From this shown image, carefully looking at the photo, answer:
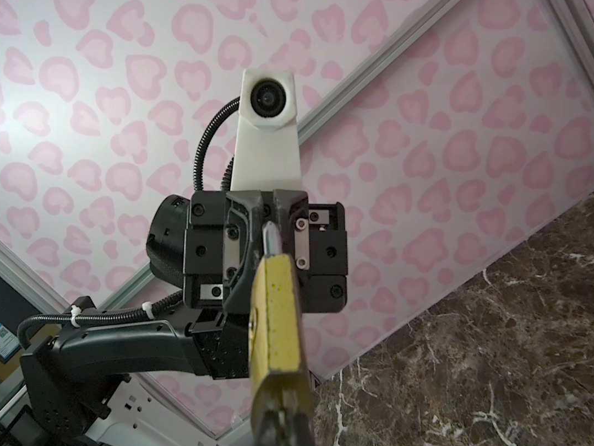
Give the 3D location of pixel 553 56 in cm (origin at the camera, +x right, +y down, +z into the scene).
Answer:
(42.8, -26.1, 63.7)

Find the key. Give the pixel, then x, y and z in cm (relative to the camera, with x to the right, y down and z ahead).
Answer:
(283, 406), at (-0.3, 4.0, 8.7)

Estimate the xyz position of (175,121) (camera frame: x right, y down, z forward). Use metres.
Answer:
(-0.220, -0.172, 0.661)

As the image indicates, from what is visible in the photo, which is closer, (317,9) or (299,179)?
(299,179)

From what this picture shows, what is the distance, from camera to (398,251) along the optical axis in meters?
0.751

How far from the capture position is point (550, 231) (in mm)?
644

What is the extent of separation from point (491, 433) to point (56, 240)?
79.3 centimetres

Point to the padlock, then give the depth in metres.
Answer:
[277,312], 0.102 metres

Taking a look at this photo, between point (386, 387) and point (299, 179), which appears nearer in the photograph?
point (299, 179)

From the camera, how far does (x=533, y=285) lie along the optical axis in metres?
0.590

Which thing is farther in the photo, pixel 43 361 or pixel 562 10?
pixel 562 10

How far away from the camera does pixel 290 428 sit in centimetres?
8.2

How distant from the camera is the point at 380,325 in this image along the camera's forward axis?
801mm

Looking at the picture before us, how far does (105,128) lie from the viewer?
661 millimetres

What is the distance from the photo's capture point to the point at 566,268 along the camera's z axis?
0.570m

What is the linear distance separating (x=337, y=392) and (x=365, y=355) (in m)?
0.085

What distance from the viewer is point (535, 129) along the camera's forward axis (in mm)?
677

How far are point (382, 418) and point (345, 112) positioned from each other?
1.585 feet

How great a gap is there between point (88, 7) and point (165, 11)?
5.08 inches
